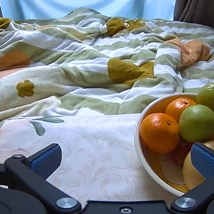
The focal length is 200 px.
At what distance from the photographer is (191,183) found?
0.199m

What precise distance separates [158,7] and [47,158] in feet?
4.871

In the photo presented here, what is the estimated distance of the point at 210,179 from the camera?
74 mm

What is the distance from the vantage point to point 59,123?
13.10 inches

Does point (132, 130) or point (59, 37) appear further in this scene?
point (59, 37)

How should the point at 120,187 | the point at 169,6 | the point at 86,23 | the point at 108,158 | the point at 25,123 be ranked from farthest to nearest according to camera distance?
the point at 169,6 > the point at 86,23 > the point at 25,123 > the point at 108,158 > the point at 120,187

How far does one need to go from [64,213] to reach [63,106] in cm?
57.9

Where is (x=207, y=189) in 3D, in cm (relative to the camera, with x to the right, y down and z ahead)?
(3.8, 3.3, 6.7)

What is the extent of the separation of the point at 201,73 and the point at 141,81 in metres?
0.310

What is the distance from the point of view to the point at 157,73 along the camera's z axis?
0.641m

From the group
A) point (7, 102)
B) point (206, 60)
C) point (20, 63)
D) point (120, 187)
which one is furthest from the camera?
point (206, 60)

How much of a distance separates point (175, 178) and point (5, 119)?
54.9 centimetres

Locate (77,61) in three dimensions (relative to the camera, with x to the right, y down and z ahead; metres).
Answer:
(-0.115, -0.170, 0.743)

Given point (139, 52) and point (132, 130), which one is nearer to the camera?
point (132, 130)

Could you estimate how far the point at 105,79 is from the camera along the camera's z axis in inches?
26.94

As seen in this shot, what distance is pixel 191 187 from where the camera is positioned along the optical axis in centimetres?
20.1

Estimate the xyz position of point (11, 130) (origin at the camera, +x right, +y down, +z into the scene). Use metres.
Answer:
(-0.164, 0.041, 0.318)

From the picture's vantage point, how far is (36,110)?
0.610 m

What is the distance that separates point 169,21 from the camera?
1.138 metres

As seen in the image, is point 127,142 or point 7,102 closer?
point 127,142

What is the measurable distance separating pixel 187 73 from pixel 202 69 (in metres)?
0.083

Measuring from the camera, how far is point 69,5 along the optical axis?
1.288 metres

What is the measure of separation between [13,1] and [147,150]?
1.473m
